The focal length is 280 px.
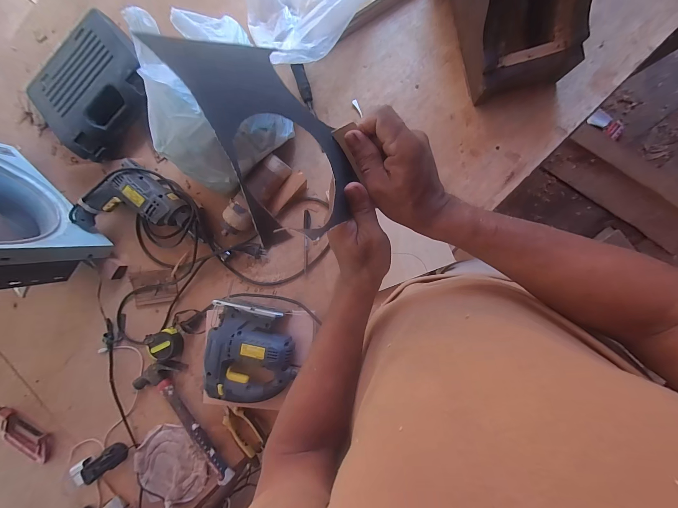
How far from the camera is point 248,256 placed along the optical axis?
2.163 feet

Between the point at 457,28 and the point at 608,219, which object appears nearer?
the point at 457,28

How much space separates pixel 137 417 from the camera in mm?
712

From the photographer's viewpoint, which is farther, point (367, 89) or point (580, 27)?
point (367, 89)

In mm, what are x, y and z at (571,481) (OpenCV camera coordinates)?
(114, 112, 140)

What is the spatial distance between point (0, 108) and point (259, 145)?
0.766 m

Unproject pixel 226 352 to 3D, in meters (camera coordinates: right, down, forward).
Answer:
(-0.218, 0.190, 0.551)

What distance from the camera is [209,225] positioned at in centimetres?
69.9

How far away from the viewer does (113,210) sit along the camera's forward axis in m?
0.661

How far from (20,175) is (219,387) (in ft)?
2.292

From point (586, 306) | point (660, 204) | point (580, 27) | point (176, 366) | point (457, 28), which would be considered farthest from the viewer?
point (660, 204)

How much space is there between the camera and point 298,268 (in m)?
0.652

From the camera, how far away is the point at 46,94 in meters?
0.642

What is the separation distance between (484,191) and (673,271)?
38.0 centimetres

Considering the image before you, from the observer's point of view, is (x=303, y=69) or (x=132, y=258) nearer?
(x=303, y=69)

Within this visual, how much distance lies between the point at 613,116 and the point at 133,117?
1.679 metres

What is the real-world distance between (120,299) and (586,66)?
1.138 m

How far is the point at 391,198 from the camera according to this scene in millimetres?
280

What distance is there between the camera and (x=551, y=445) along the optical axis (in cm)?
15.5

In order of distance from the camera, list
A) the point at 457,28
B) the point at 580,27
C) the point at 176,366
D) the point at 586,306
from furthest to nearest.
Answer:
the point at 176,366 → the point at 457,28 → the point at 580,27 → the point at 586,306

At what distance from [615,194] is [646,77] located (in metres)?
0.454

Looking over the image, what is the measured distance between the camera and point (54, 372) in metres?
0.755

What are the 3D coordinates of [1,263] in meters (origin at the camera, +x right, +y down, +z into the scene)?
(-0.603, 0.017, 0.508)
